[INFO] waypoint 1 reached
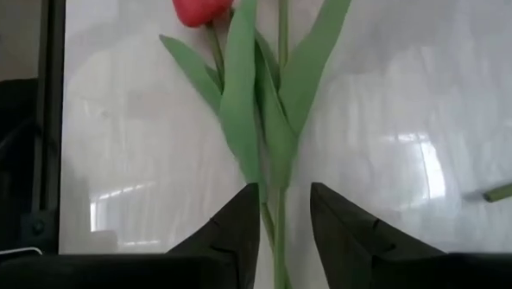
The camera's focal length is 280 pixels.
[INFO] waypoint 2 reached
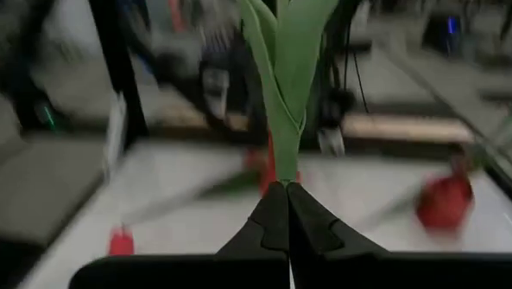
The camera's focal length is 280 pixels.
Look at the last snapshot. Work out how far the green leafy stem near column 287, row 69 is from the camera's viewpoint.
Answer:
The green leafy stem near column 287, row 69 appears at a camera distance of 11.8 cm.
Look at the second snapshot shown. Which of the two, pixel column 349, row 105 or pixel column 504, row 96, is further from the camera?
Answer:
Ranking pixel column 349, row 105 and pixel column 504, row 96 by depth, the farther comes out as pixel column 504, row 96.
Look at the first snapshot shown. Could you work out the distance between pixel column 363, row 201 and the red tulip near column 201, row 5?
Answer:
The distance separating pixel column 363, row 201 and the red tulip near column 201, row 5 is roughly 12.0 cm.
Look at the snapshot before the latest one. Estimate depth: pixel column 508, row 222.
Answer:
Pixel column 508, row 222 has a depth from the camera of 10.4 cm.
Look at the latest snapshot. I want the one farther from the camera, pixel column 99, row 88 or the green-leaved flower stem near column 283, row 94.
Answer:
Looking at pixel column 99, row 88 and the green-leaved flower stem near column 283, row 94, the one further back is pixel column 99, row 88.
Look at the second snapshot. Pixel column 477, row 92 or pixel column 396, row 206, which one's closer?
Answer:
Measured from the camera, the closer of pixel column 396, row 206 and pixel column 477, row 92 is pixel column 396, row 206.
